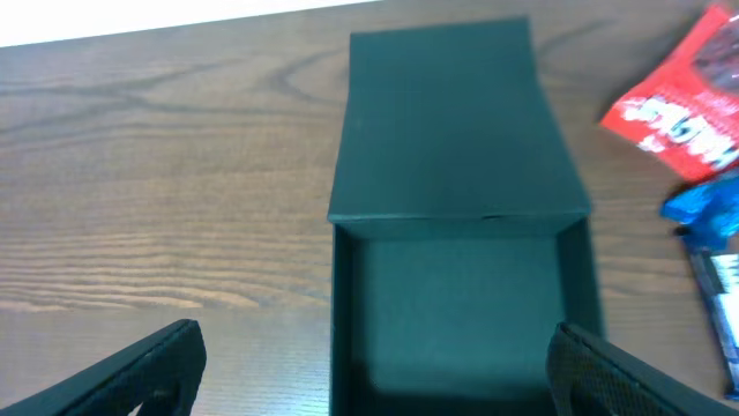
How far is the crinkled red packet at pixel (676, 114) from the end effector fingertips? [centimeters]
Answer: 37.6 cm
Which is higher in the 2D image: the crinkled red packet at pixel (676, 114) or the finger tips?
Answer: the crinkled red packet at pixel (676, 114)
